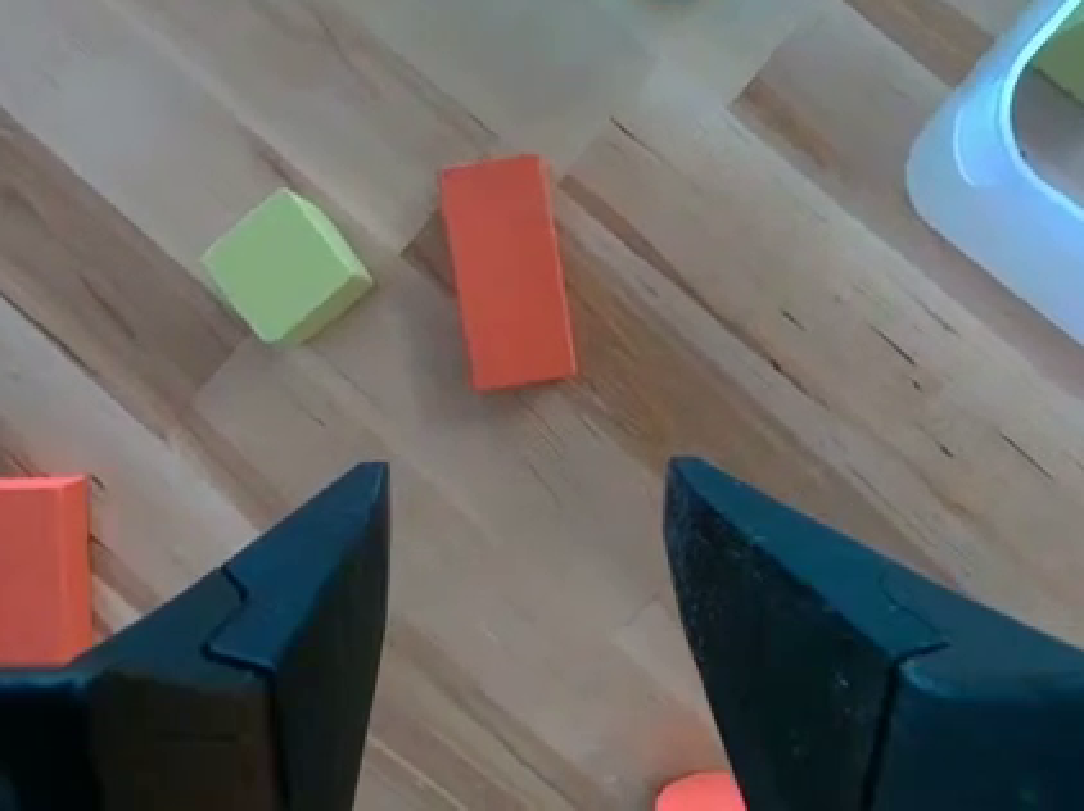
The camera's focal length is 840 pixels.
Input: To slide the light green block near (x=283, y=268) away from the centre of the photo, which side of it should you push on, left or right?
A. left B. right
Output: B. right
Input: A speaker who always confuses left and right asks for 'the left one' of the light green block near (x=283, y=268) and the orange block near (x=497, y=193) in this picture. Which do they actually want, the light green block near (x=283, y=268) or the orange block near (x=497, y=193)?
A. the light green block B. the orange block
Output: B. the orange block
